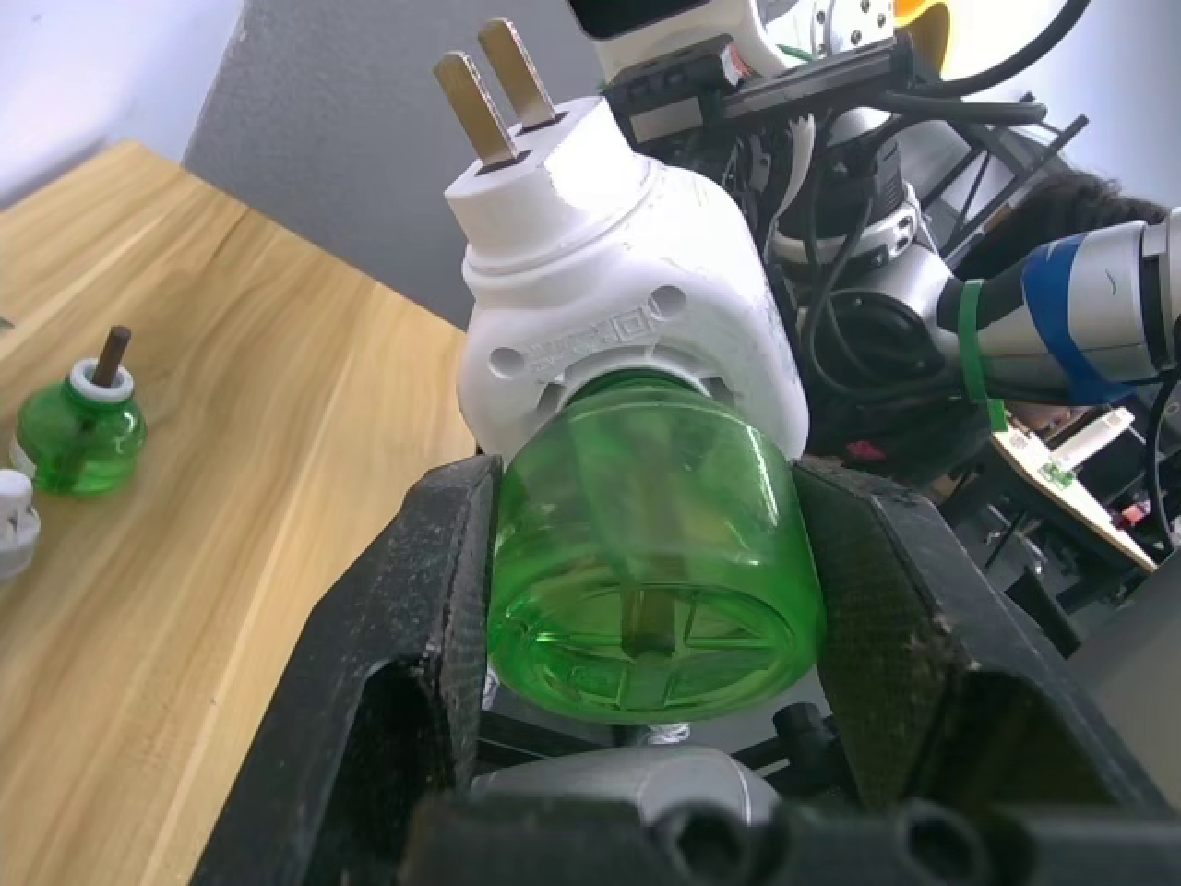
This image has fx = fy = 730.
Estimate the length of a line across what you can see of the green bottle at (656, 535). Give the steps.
True span ≈ 4.6 cm
Edges: (656, 386), (656, 722)
Apparent span = 722 - 386 = 336 px
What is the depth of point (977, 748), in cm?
6.6
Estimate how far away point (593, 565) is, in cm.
8.2
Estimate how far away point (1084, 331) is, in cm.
30.1
